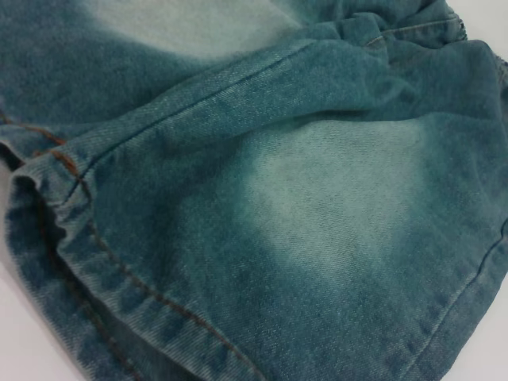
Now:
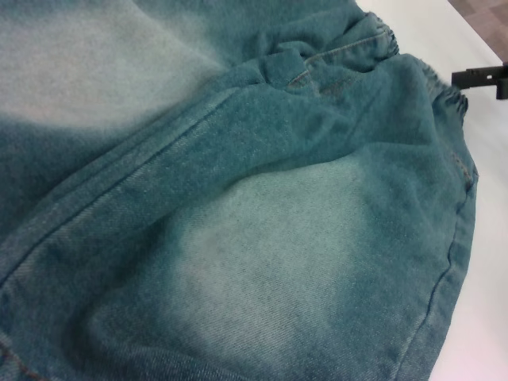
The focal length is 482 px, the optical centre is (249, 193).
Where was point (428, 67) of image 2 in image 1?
[497, 55]
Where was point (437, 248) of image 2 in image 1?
[492, 218]
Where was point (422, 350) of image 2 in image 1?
[470, 304]
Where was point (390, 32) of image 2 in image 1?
[460, 21]
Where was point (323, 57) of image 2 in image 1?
[394, 33]
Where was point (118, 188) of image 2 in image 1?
[213, 98]
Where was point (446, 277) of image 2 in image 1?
[498, 247]
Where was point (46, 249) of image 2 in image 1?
[155, 133]
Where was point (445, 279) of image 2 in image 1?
[497, 248]
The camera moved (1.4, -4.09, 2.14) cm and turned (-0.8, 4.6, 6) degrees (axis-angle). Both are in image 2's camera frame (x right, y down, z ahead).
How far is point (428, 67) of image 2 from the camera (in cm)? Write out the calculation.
Match in image 1: (497, 55)
Lens distortion: small
Corrected for the turn = (497, 55) rotated by (0.8, -4.6, -6) degrees = (436, 30)
Parallax in y = 30 − 67 = -37 px
Pixels from centre = 30 − 193 = -163 px
Depth = (focal length × move down − pixels from centre × move ahead) / parallax = (482 × (-4.09) − (-163) × 2.14) / (-37) = (-1971.38 − (-348.82)) / (-37) = -1622.56 / (-37) = 43.9 cm
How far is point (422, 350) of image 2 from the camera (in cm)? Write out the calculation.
Match in image 1: (470, 304)
Lens distortion: small
Corrected for the turn = (470, 304) rotated by (0.8, -4.6, -6) degrees = (434, 273)
Parallax in y = 273 − 350 = -77 px
Pixels from centre = 273 − 193 = 80 px
Depth = (focal length × move down − pixels from centre × move ahead) / parallax = (482 × (-4.09) − 80 × 2.14) / (-77) = (-1971.38 − 171.2) / (-77) = -2142.58 / (-77) = 27.8 cm
